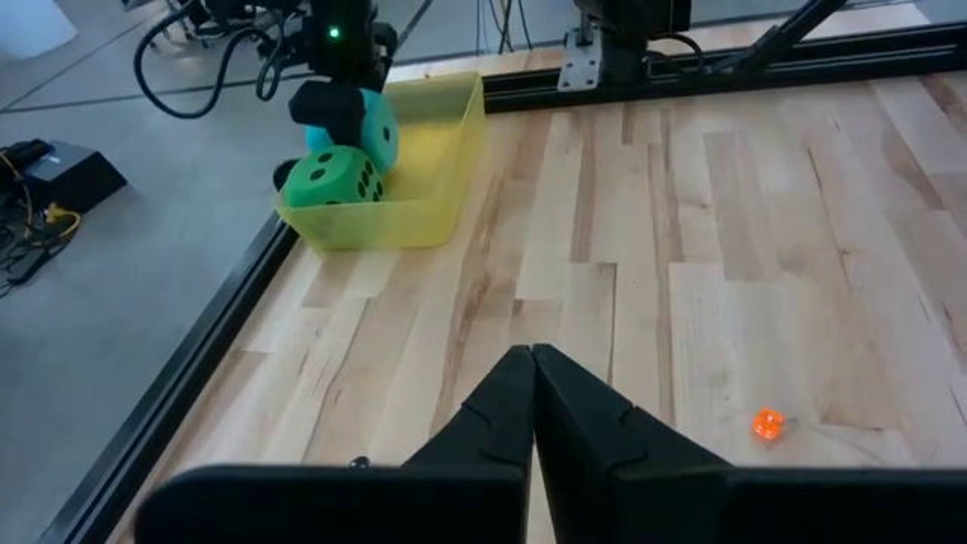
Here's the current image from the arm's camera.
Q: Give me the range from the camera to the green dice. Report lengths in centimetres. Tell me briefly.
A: 48.1 cm.
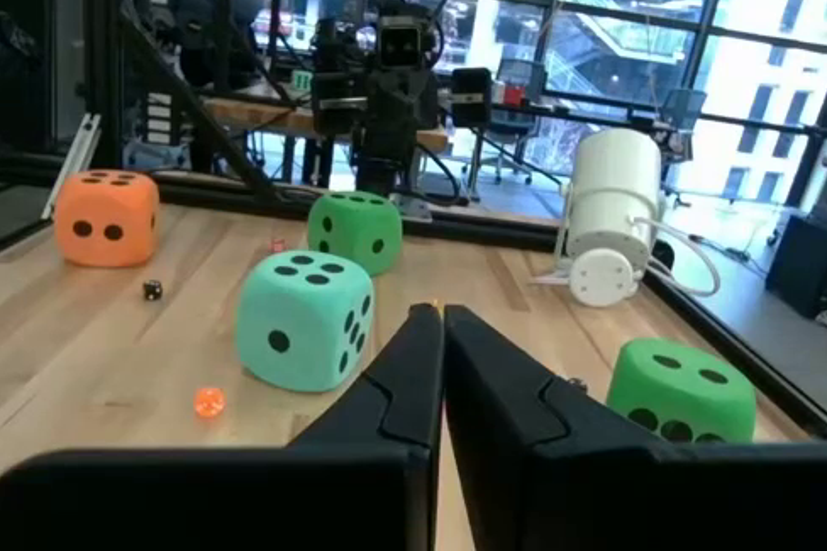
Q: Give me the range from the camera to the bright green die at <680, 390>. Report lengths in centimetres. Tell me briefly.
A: 31.9 cm.
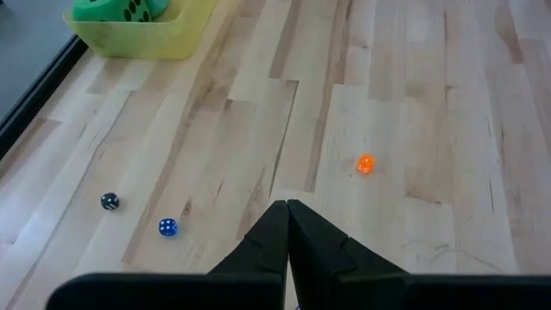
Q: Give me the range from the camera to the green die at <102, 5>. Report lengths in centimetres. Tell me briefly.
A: 39.8 cm.
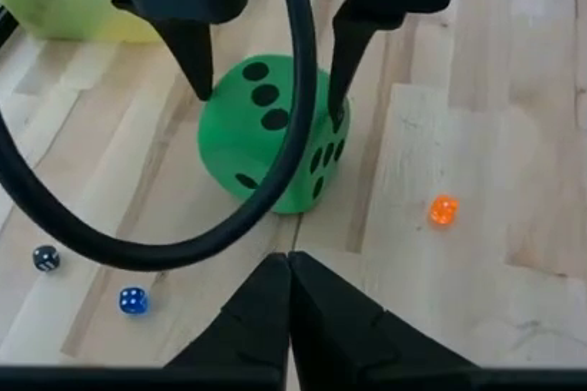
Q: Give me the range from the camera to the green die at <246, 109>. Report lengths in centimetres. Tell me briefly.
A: 28.1 cm.
